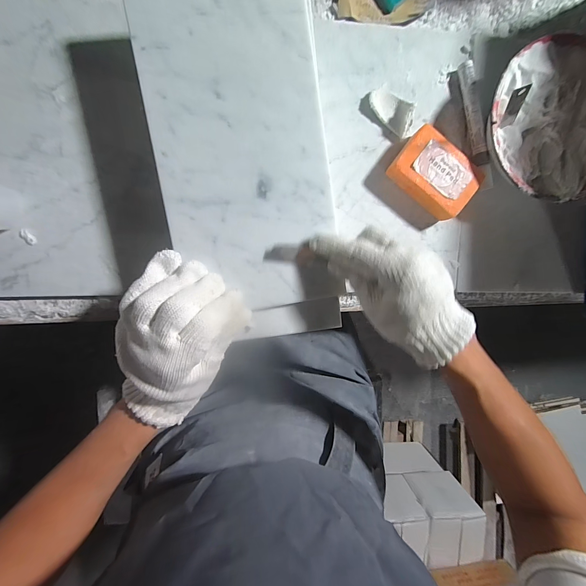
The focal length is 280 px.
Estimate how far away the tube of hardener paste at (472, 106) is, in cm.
32.9
